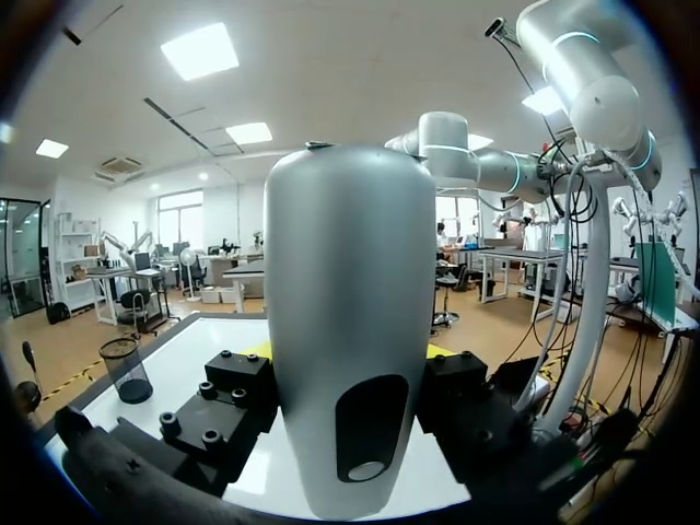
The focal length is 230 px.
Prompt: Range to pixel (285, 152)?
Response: I'd say 11.9 ft.

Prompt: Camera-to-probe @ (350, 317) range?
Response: It's roughly 0.2 ft from the lens.

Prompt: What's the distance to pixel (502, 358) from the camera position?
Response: 4.8 ft.

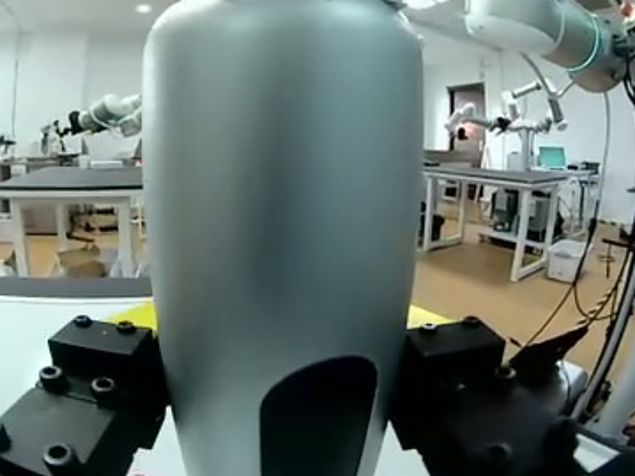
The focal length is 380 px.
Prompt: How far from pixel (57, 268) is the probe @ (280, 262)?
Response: 7.6 ft or so.

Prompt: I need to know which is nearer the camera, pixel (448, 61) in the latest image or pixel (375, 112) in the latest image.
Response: The nearer one is pixel (375, 112) in the latest image.

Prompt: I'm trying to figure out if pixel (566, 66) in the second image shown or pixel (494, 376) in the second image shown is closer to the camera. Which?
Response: The nearer one is pixel (494, 376) in the second image shown.

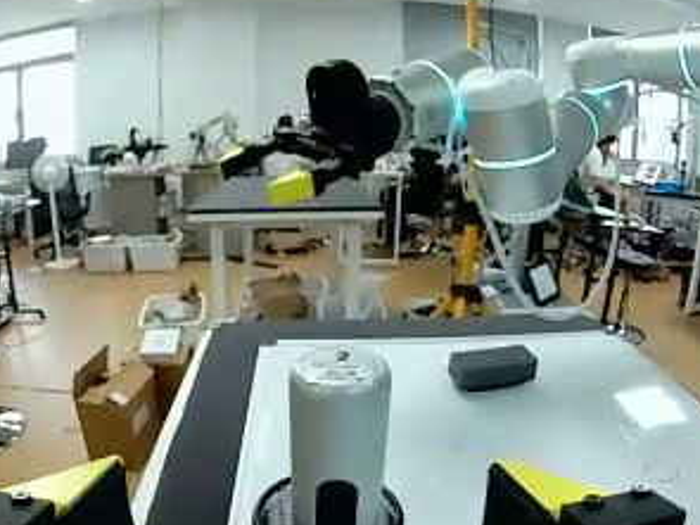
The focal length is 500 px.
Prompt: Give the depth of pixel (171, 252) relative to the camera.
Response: Depth: 12.0 ft.

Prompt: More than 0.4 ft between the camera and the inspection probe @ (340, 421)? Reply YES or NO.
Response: YES.

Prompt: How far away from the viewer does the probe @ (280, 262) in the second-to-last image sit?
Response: Approximately 0.2 ft.

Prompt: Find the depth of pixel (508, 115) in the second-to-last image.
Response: Somewhere near 9.2 ft.

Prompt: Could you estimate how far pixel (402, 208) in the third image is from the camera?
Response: Close to 13.7 ft.

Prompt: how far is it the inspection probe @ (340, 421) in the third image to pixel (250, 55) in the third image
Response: I get 17.1 ft.

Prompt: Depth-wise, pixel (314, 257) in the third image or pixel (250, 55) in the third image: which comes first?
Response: It looks like pixel (314, 257) in the third image is nearer.

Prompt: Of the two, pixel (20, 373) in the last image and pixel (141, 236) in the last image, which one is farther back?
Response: Probably pixel (141, 236) in the last image.

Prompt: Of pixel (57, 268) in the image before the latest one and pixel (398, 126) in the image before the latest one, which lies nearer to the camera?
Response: Should be pixel (398, 126) in the image before the latest one.

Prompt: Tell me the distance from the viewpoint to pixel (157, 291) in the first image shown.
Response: Around 8.3 ft.

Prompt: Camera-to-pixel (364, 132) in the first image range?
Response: Looks like 10.6 ft.

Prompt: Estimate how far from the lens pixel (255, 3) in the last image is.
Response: Around 15.4 ft.

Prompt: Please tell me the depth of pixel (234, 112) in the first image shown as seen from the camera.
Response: It's roughly 7.2 ft from the lens.

